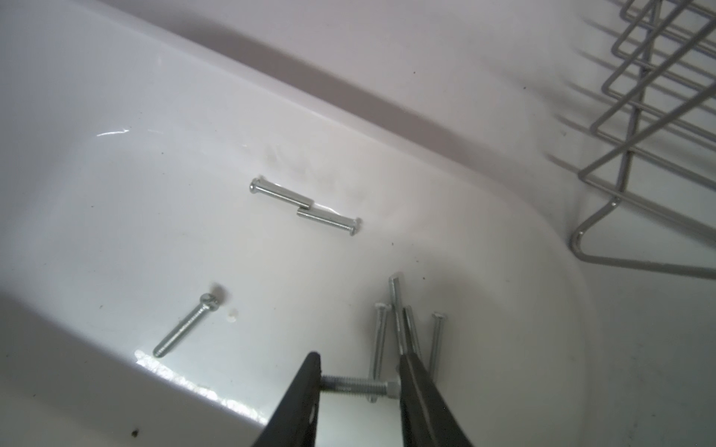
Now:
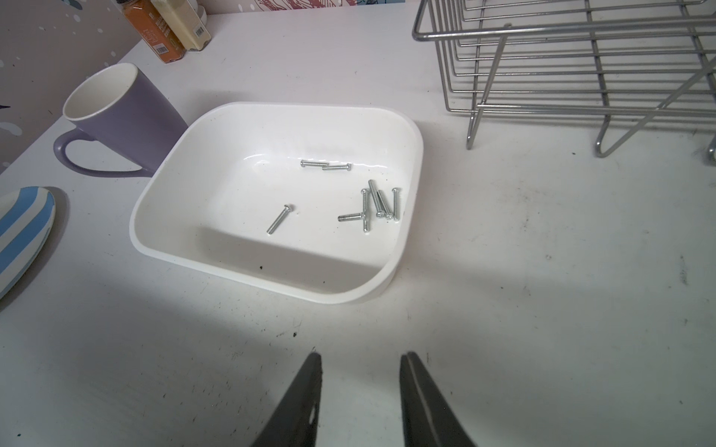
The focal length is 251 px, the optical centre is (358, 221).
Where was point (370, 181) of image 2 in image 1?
[395, 281]
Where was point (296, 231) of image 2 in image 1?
[222, 356]
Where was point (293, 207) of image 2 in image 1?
[222, 297]
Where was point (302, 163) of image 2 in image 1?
[254, 186]
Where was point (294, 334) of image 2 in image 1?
out of view
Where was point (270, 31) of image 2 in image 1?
out of view
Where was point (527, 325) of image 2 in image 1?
out of view
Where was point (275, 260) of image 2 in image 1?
[169, 419]
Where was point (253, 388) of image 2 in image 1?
out of view
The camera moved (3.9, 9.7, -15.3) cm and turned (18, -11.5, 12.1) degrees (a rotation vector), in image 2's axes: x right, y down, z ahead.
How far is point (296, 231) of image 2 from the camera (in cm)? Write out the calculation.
Match in image 1: (222, 356)
Lens distortion: small, but non-square pixels can throw off triangulation
Depth ≈ 25.6 cm
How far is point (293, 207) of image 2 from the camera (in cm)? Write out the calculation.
Match in image 1: (222, 297)
Lens distortion: small
With the camera's turn undone = (222, 297) rotated by (-18, 11.5, -12.1) degrees = (293, 410)
Disparity in y = 410 − 207 = 203 px
Pixels from centre = 410 − 221 = 189 px
Depth = (focal length × move down − pixels from centre × move ahead) / disparity = (251 × 9.7 − 189 × (-15.3)) / 203 = (2434.7 − (-2891.7)) / 203 = 5326.4 / 203 = 26.2 cm
